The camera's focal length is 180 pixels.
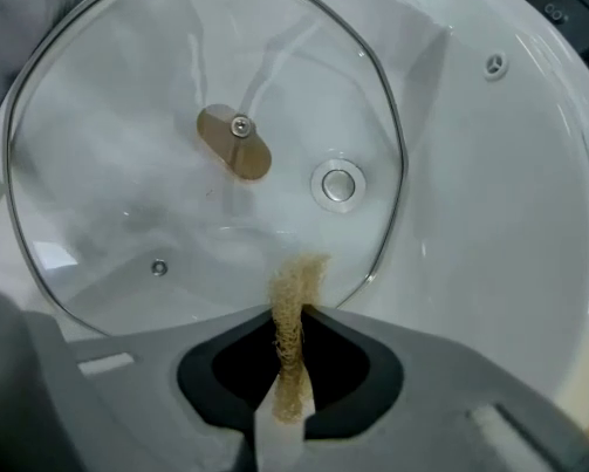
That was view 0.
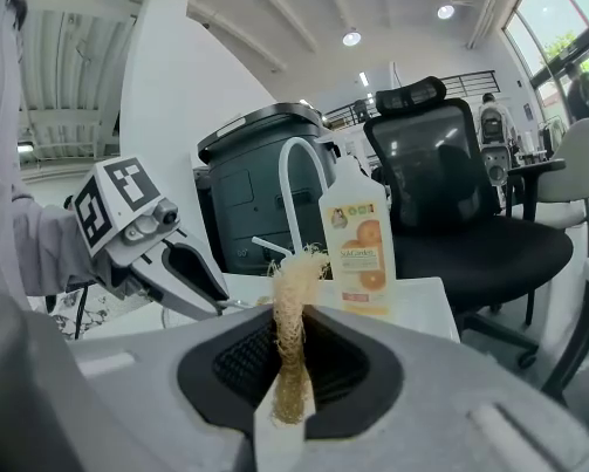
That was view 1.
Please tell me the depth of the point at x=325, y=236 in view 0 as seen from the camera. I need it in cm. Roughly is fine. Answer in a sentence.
It's roughly 17cm from the lens.
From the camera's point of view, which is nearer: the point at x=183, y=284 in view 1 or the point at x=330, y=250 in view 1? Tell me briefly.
The point at x=183, y=284 in view 1.
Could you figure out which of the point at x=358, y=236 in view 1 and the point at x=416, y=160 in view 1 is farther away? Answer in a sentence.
The point at x=416, y=160 in view 1 is further away.
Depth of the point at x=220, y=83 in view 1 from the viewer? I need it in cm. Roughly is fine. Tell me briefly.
Approximately 176cm.
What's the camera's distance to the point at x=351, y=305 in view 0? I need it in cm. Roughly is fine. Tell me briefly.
Maybe 16cm.
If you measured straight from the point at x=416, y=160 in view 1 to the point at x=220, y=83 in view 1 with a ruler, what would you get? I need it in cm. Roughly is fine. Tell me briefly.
Just about 254cm.
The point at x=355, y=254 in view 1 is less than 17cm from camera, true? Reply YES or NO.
NO
